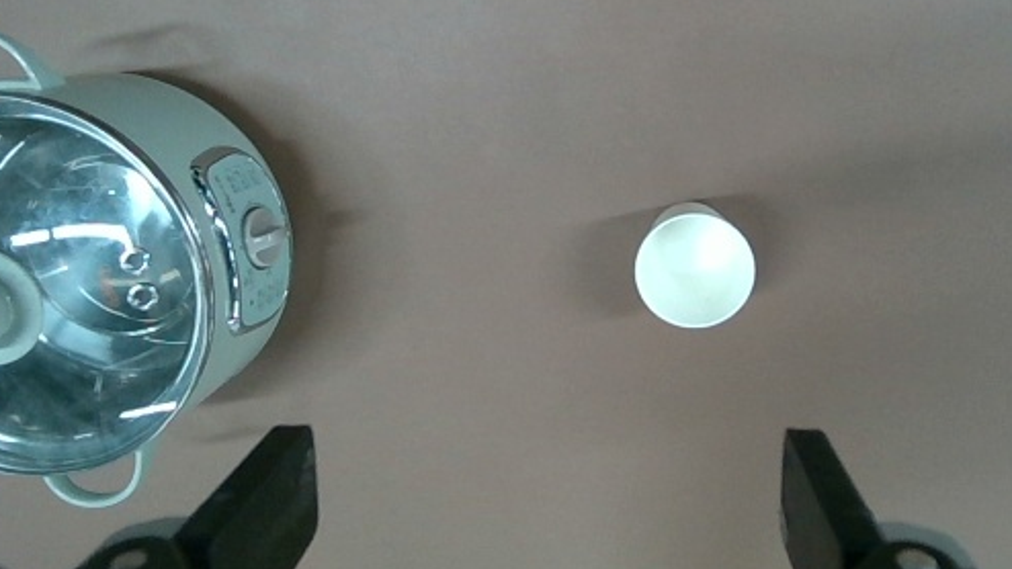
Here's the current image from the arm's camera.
### If you covered the right half of this photo with your hand, would most of the cup still be visible?
no

### If you read the photo like a line of Hebrew text, does the cup come after or before the middle?
before

